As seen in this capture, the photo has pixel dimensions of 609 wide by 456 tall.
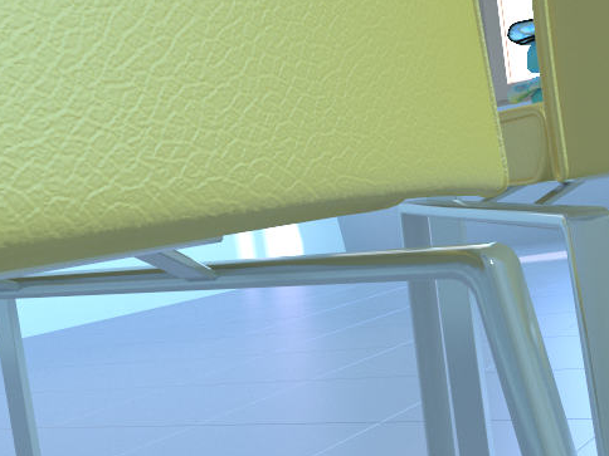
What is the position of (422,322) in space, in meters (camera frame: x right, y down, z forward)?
(0.10, 0.08, 0.95)

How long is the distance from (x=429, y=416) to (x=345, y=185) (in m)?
0.73

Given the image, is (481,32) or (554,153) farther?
(554,153)

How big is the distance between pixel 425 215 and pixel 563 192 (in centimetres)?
18

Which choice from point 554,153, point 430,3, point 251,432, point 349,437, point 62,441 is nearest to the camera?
point 430,3

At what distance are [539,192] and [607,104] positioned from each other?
5.30m

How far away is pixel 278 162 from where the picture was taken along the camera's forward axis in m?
0.23

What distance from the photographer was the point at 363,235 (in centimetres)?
628

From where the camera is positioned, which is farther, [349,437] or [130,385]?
[130,385]

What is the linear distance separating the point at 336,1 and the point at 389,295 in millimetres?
3653

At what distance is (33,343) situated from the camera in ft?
13.1

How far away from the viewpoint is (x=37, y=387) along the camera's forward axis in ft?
8.80

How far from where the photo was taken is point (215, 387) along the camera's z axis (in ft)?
7.47

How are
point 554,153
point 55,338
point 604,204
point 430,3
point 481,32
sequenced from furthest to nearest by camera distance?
point 604,204
point 55,338
point 554,153
point 481,32
point 430,3

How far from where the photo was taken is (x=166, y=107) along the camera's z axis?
20cm

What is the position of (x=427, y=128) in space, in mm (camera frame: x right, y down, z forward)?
(32, -25, 295)

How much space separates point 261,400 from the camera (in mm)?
2046

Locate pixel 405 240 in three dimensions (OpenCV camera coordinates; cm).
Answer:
(8, 1, 94)

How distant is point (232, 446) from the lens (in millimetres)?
1651

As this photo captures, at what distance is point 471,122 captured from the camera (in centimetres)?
33

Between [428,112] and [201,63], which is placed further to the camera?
[428,112]

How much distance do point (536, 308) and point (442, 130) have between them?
2669 millimetres

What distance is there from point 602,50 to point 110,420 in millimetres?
1626
